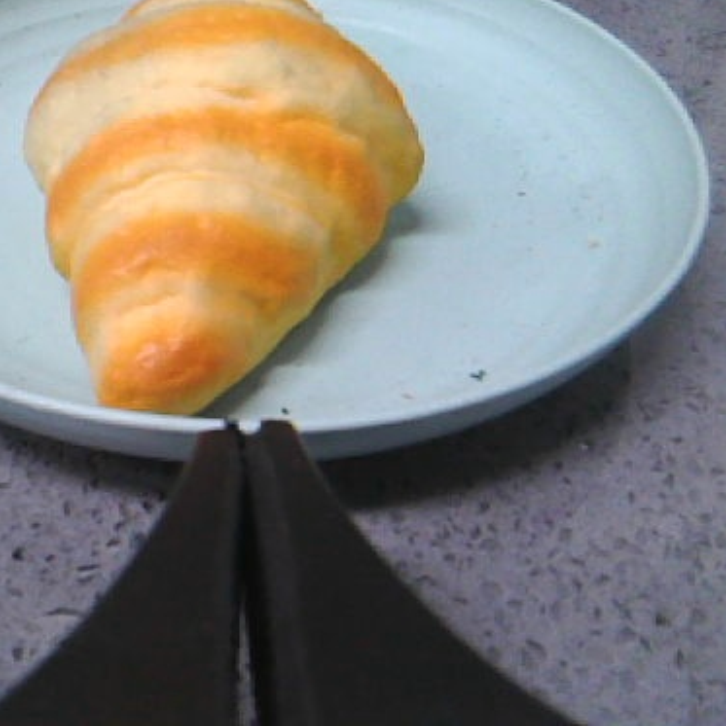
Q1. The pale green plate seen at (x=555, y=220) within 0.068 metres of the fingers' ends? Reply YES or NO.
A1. NO

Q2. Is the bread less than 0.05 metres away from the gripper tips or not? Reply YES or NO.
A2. NO

